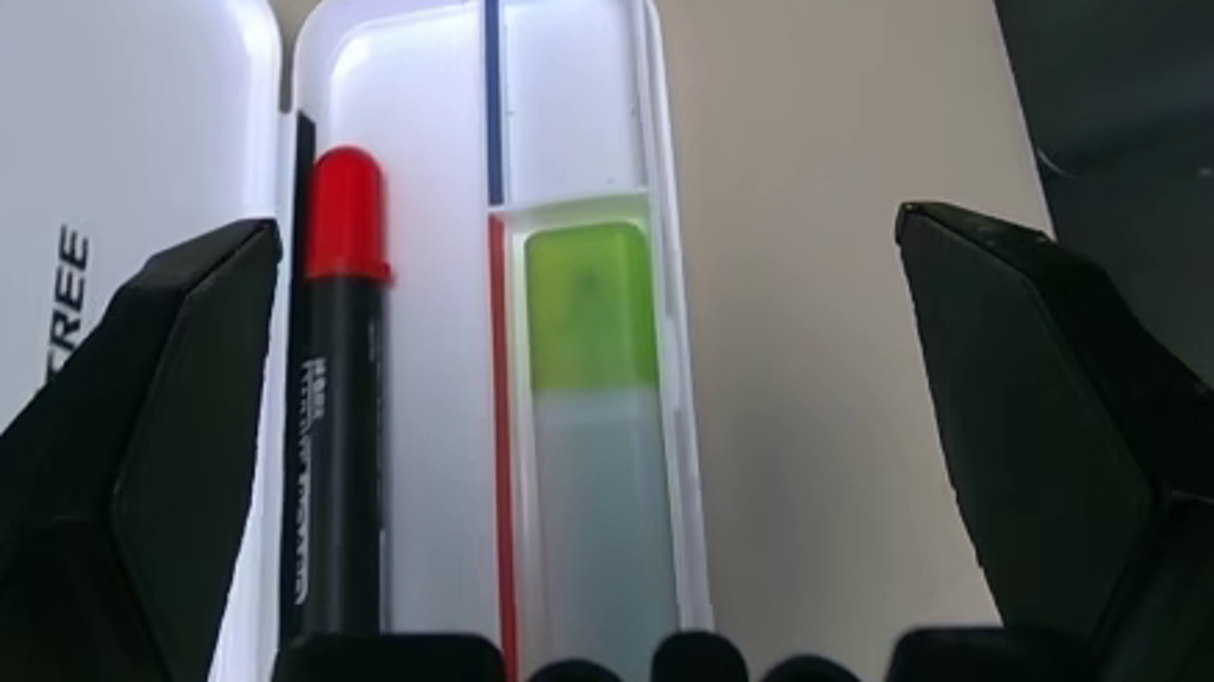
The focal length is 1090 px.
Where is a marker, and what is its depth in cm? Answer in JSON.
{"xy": [336, 564], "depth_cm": 21.6}
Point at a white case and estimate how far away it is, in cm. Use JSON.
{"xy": [78, 73], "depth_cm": 21.9}
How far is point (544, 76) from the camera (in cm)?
25.5
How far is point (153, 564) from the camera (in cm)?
8.6
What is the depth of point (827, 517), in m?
0.208
